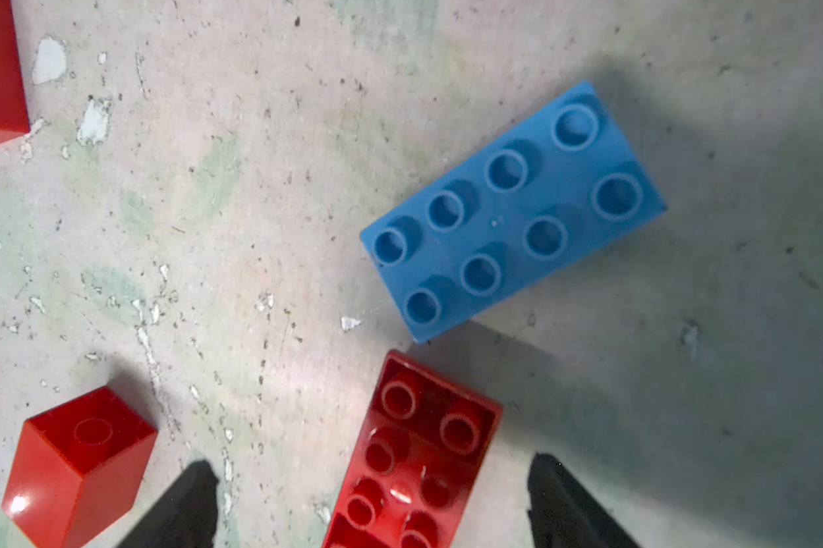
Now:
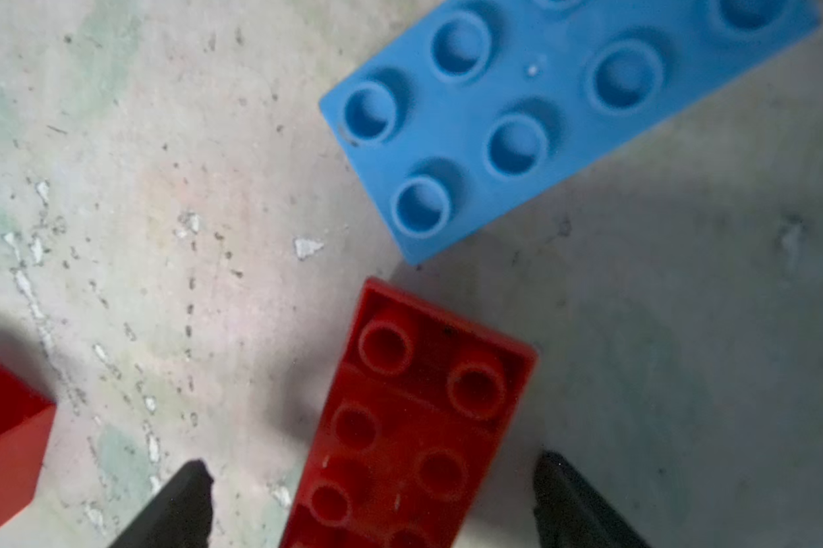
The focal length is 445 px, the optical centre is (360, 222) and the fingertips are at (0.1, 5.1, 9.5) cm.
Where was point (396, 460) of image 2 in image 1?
[405, 482]
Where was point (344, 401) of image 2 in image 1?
[370, 437]
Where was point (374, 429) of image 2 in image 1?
[390, 458]
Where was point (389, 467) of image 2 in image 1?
[400, 487]
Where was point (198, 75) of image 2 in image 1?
[279, 199]
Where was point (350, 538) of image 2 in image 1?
[372, 539]
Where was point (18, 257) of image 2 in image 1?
[141, 318]
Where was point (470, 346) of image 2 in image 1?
[456, 402]
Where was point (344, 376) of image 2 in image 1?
[371, 419]
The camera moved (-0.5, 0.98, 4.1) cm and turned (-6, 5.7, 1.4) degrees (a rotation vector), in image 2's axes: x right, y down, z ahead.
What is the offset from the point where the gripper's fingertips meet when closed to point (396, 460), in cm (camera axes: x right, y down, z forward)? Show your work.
Match in image 1: (405, 482)
Lens distortion: small, but non-square pixels can throw off triangulation
Estimated depth ~ 8.2 cm
Right of the camera ~ 0.6 cm
Down from the camera ~ 4.1 cm
Offset = (right, down, depth) - fingertips = (0.6, 4.1, 8.2) - (0.1, 5.1, 9.5) = (0.5, -1.0, -1.3) cm
Between the fingers? maybe
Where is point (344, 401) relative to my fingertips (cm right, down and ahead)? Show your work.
Match in image 1: (370, 437)
Lens distortion: small, but non-square pixels can throw off triangulation
Estimated depth ~ 8.2 cm
Right of the camera ~ -0.3 cm
Down from the camera ~ 3.1 cm
Offset = (right, down, depth) - fingertips = (-0.3, 3.1, 8.2) - (0.1, 5.1, 9.5) = (-0.4, -2.0, -1.3) cm
Between the fingers? no
